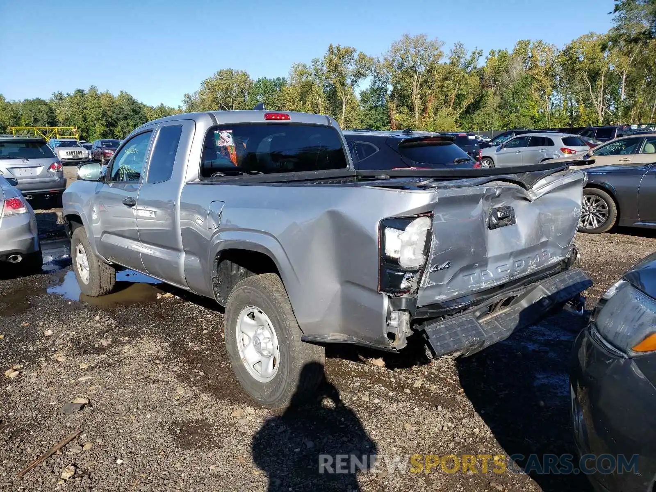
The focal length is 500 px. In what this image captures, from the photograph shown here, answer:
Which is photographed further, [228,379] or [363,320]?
[228,379]

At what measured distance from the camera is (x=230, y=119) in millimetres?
4094

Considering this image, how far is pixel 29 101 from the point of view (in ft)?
240

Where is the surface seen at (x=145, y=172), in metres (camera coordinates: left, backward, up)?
(1.61, -4.39, 0.65)

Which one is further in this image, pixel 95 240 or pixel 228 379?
pixel 95 240

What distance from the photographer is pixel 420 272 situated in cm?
256

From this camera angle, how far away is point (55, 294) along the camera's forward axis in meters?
6.00

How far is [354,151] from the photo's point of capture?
7.88m

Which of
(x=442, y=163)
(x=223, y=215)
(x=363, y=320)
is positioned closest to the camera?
(x=363, y=320)

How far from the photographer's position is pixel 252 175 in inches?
159

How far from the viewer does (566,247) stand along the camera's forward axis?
3594 millimetres

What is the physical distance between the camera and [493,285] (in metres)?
2.97

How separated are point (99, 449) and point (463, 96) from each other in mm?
55768

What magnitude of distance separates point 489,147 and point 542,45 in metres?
30.2

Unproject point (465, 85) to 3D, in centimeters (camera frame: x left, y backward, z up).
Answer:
(-1453, -5253, 1700)

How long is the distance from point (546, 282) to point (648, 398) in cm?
175

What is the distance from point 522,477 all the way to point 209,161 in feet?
9.97

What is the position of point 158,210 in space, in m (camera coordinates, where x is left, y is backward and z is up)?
(1.40, -4.10, 0.29)

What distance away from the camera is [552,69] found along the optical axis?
46.1 meters

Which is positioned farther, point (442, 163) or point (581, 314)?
point (442, 163)

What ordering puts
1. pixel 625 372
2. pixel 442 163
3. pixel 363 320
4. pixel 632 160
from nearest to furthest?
pixel 625 372, pixel 363 320, pixel 442 163, pixel 632 160

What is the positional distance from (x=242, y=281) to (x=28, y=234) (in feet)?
14.8

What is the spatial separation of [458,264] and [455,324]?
13.1 inches
